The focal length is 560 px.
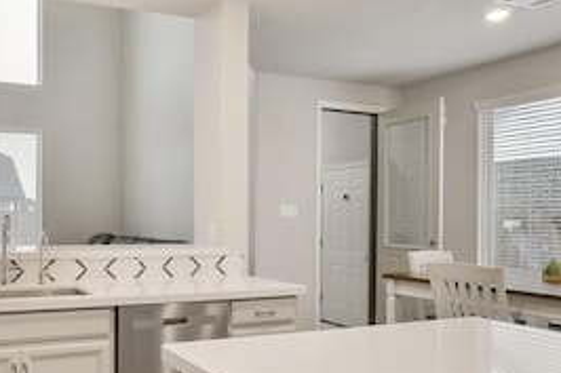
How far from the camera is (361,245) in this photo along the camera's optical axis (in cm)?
621

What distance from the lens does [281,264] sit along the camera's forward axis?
528cm

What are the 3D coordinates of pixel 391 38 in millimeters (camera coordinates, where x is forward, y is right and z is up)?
(4611, 735, 1084)

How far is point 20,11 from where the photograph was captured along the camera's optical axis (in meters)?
7.22

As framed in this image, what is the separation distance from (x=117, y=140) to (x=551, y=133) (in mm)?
5026

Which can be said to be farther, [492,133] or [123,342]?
[492,133]

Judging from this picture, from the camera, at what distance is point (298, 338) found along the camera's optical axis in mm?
1530

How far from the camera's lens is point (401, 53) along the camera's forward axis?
16.6ft

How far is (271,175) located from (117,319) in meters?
2.99

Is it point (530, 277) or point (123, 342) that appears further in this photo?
point (530, 277)

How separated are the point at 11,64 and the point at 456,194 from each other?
5574 millimetres

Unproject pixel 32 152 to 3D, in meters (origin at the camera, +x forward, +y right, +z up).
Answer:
(7.06, -3.34, 0.47)

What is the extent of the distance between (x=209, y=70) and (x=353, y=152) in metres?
3.79

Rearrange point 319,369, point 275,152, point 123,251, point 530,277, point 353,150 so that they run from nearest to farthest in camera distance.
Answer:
point 319,369
point 123,251
point 530,277
point 275,152
point 353,150

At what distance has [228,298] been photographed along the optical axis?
107 inches

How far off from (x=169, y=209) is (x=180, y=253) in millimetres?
3242

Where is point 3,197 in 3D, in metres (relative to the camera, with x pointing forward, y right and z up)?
(6.73, -3.62, -0.13)

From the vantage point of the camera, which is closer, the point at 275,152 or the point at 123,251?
the point at 123,251

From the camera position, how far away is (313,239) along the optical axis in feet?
18.1

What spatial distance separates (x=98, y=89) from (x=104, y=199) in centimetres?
156

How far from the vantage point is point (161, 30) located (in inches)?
265

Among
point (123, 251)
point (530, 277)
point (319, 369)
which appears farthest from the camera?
point (530, 277)

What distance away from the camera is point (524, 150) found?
532cm
